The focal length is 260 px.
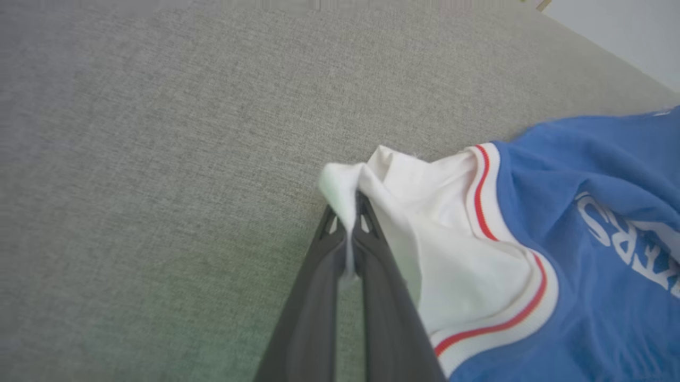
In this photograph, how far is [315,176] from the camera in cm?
12.8

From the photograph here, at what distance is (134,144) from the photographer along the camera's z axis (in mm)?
113

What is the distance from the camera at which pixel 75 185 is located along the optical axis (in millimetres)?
102

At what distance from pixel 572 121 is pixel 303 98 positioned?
19.1cm

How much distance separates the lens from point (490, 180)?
0.453 feet

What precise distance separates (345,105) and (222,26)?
0.085 m

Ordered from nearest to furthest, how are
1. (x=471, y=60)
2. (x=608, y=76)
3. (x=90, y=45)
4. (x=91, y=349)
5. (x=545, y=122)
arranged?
(x=91, y=349)
(x=90, y=45)
(x=545, y=122)
(x=471, y=60)
(x=608, y=76)

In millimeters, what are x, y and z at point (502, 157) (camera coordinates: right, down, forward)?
(92, -13, 143)

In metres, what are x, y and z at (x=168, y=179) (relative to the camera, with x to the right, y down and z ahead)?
(-0.075, -0.001, 0.112)

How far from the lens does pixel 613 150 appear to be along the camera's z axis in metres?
0.164

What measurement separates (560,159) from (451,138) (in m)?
0.077

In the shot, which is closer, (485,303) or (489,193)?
(485,303)

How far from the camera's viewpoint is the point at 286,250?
0.375 ft

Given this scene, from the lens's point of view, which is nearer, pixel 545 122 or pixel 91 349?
pixel 91 349

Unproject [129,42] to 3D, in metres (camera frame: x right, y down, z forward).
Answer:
(-0.110, -0.073, 0.131)

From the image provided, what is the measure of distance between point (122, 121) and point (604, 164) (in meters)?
0.283

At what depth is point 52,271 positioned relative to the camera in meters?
0.092

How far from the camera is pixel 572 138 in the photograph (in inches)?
6.56

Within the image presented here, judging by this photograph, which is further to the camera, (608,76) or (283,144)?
(608,76)

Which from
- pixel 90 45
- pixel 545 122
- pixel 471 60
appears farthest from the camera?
pixel 471 60

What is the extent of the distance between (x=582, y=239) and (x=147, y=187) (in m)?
0.209

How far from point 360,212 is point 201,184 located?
7.3 centimetres

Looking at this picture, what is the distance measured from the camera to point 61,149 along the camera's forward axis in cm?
10.5
